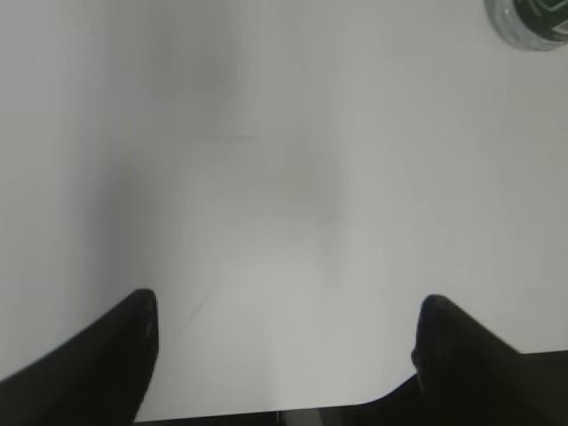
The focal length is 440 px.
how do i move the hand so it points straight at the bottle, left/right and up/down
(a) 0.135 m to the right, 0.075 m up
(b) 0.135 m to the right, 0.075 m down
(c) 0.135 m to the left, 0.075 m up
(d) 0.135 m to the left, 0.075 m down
a
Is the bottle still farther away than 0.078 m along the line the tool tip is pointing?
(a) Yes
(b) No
a
